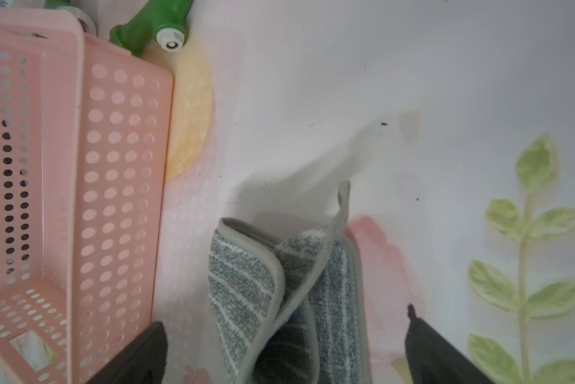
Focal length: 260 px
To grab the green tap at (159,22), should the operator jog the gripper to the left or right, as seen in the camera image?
Left.

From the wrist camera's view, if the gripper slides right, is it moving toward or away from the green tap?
Away from.

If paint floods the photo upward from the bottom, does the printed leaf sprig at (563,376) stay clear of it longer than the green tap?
No.

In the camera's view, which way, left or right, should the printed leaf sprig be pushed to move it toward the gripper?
Left.

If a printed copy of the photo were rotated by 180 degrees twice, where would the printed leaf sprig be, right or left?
Right.

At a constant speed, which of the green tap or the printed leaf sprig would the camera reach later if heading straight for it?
The green tap.

